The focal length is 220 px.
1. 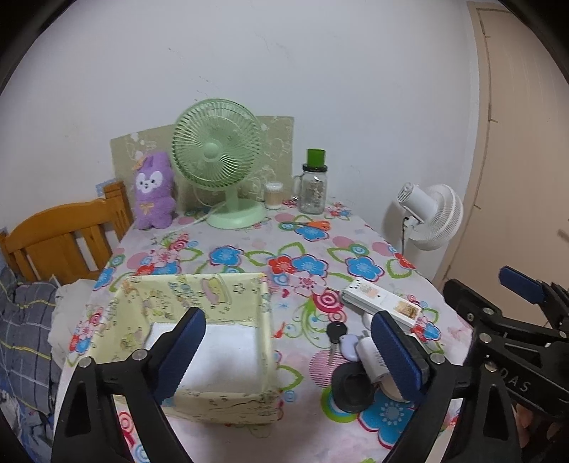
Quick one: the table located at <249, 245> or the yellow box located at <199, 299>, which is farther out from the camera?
the table
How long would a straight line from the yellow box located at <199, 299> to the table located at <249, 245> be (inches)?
9.3 inches
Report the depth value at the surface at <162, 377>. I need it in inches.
2.4 inches
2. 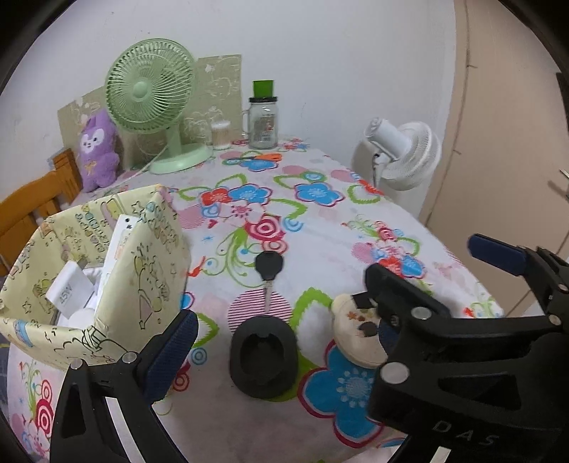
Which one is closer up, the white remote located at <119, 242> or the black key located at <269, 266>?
the white remote
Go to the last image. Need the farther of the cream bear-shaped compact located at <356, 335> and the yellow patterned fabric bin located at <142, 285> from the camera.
the cream bear-shaped compact
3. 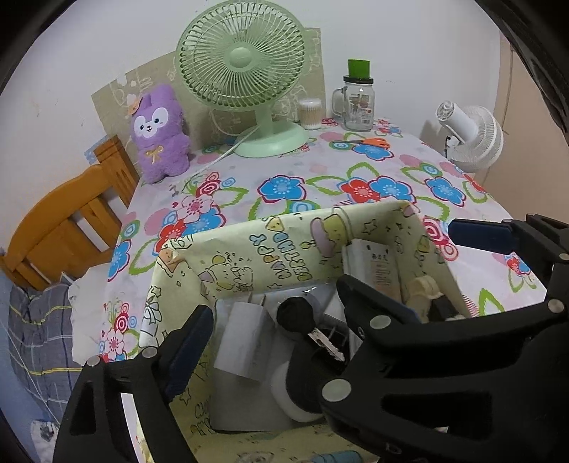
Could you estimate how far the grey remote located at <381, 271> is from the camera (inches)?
6.0 inches
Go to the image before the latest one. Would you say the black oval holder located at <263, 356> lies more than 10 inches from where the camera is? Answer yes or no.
no
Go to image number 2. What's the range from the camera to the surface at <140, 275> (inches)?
4.5 inches
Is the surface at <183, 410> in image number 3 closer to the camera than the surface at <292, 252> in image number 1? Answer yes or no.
yes
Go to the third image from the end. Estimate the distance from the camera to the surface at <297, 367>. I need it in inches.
9.9 inches
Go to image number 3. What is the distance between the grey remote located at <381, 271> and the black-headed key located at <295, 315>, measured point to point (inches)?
3.1 inches
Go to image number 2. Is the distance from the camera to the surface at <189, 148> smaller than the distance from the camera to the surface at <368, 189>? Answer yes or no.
no
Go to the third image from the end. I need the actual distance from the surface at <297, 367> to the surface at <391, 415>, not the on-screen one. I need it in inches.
5.5 inches
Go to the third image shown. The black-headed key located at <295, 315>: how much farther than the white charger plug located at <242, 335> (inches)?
1.2 inches
